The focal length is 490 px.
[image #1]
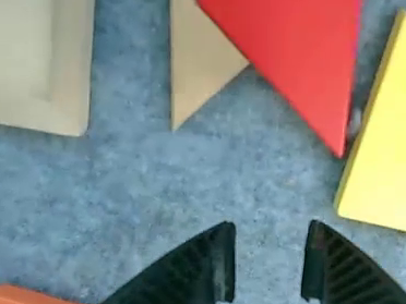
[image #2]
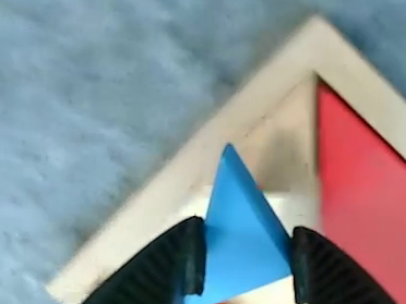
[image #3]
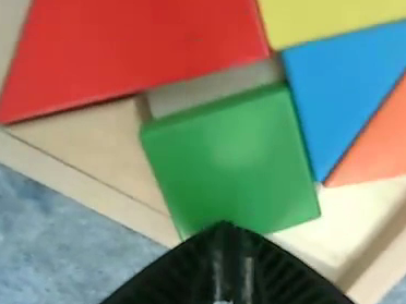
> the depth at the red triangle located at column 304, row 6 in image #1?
The range from the camera to the red triangle located at column 304, row 6 in image #1 is 14.4 cm.
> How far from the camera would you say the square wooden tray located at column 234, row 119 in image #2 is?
From where the picture was taken, the square wooden tray located at column 234, row 119 in image #2 is about 12.9 cm away.
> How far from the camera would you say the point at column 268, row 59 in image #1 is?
The z-distance from the camera to the point at column 268, row 59 in image #1 is 15.1 cm.
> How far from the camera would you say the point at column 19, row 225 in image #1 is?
The point at column 19, row 225 in image #1 appears at a camera distance of 19.4 cm.
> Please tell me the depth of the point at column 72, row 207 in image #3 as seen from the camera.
From the lens, the point at column 72, row 207 in image #3 is about 14.6 cm away.
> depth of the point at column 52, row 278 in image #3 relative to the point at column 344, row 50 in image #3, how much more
The point at column 52, row 278 in image #3 sits deeper in the scene than the point at column 344, row 50 in image #3, by 5.8 cm.
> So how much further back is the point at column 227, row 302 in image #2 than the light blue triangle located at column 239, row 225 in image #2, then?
The camera's distance to the point at column 227, row 302 in image #2 is greater than its distance to the light blue triangle located at column 239, row 225 in image #2 by 4.4 cm.
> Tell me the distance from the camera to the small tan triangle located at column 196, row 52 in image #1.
The camera is separated from the small tan triangle located at column 196, row 52 in image #1 by 15.3 cm.
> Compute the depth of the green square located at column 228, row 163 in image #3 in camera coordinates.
By my estimate, the green square located at column 228, row 163 in image #3 is 12.0 cm from the camera.
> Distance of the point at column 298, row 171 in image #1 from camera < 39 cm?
Yes
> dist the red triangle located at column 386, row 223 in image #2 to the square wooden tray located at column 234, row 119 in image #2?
The real-world distance between the red triangle located at column 386, row 223 in image #2 and the square wooden tray located at column 234, row 119 in image #2 is approximately 5.1 cm.
